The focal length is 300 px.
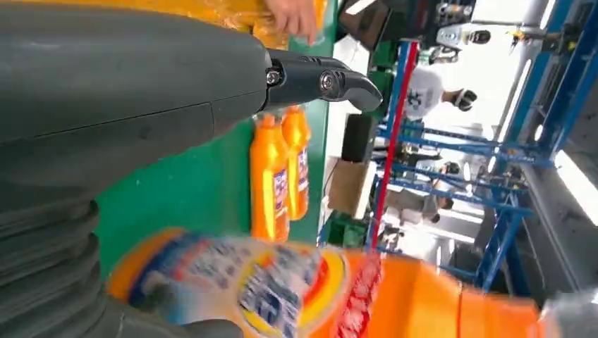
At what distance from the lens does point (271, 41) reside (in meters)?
0.561

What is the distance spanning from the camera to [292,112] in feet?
2.158

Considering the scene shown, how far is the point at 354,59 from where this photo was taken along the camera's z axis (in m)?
1.164

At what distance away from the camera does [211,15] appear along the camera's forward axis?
15.89 inches
